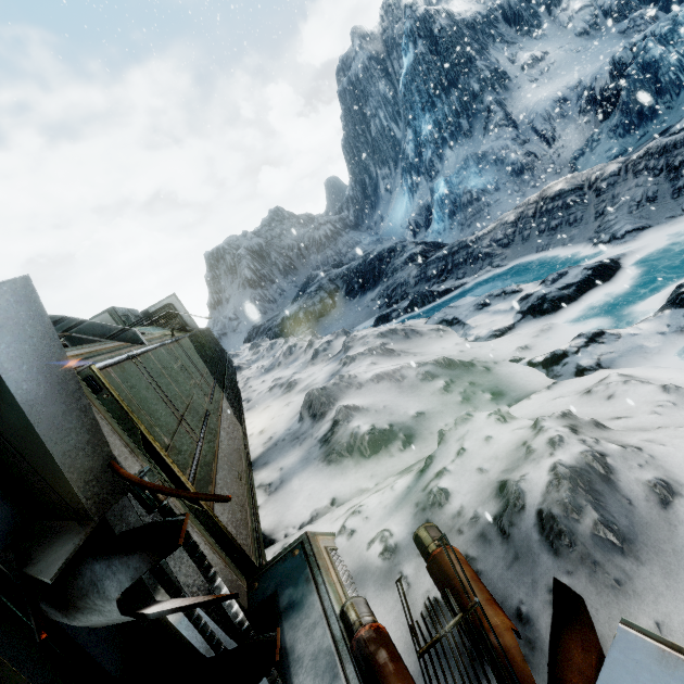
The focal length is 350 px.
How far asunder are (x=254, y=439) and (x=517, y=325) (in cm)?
666

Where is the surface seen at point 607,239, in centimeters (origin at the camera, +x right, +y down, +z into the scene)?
(728, -281, 956)

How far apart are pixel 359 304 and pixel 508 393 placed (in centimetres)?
1404

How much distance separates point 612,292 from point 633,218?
3752mm

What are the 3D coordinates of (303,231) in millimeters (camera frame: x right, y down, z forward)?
(-4446, -12704, 40130)

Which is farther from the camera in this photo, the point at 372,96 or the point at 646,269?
the point at 372,96

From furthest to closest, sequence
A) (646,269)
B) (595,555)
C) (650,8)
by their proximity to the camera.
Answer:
1. (650,8)
2. (646,269)
3. (595,555)

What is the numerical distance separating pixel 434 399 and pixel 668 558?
12.5 ft

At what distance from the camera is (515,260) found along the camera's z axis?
12.9m

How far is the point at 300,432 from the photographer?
6.88 meters

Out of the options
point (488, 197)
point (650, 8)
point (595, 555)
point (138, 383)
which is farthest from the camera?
point (650, 8)

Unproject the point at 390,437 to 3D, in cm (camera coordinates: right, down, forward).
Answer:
(75, 148, 540)

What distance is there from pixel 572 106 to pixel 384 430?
28394 millimetres

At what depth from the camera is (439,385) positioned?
618 centimetres

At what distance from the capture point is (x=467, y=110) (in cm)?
3030

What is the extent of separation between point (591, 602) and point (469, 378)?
4288 millimetres

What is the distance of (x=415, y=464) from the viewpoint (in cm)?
483

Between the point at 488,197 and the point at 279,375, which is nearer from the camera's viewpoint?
the point at 279,375

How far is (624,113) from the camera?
1944 cm

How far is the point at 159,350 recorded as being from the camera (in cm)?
570

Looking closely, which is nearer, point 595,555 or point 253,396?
point 595,555

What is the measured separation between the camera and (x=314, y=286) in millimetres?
25098

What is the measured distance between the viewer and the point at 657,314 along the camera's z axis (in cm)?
561
